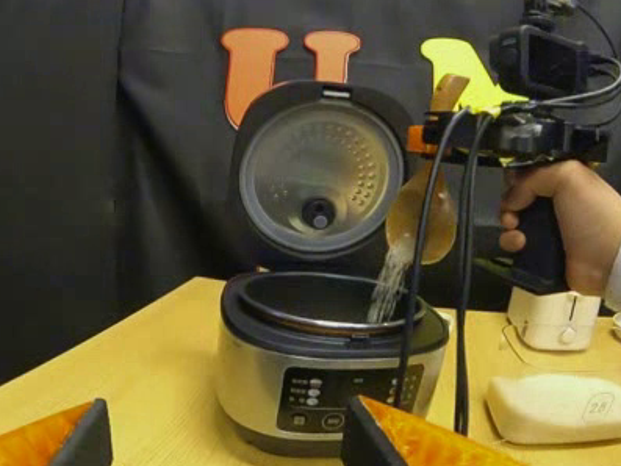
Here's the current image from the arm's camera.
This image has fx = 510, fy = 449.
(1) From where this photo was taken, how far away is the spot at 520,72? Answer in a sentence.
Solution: From the lens, the spot at 520,72 is about 31 centimeters away.
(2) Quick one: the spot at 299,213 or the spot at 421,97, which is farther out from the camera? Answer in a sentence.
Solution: Of the spot at 421,97 and the spot at 299,213, the one sitting further away is the spot at 421,97.
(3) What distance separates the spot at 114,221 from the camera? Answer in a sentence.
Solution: From the lens, the spot at 114,221 is about 113 centimeters away.
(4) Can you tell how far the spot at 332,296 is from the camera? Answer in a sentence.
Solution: The estimated depth of the spot at 332,296 from the camera is 53 centimeters.
